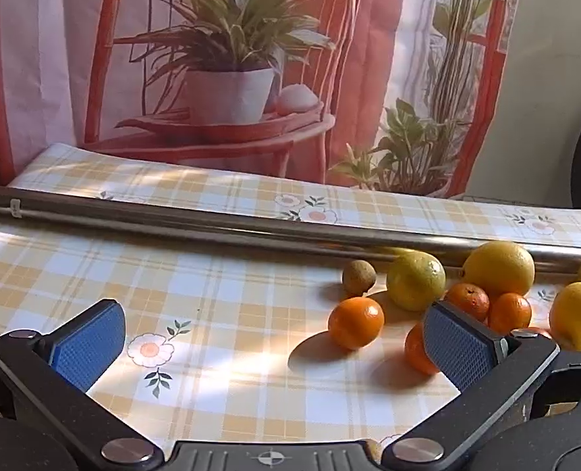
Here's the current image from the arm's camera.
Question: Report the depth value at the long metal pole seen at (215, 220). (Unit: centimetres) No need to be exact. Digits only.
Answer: 41

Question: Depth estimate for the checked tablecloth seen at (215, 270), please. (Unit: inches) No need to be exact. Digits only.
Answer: 16

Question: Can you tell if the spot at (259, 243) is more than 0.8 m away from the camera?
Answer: No.

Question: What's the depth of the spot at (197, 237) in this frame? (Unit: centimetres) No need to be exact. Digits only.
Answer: 42

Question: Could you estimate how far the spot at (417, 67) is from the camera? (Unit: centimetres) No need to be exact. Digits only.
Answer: 88

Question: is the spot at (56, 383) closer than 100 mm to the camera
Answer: Yes.

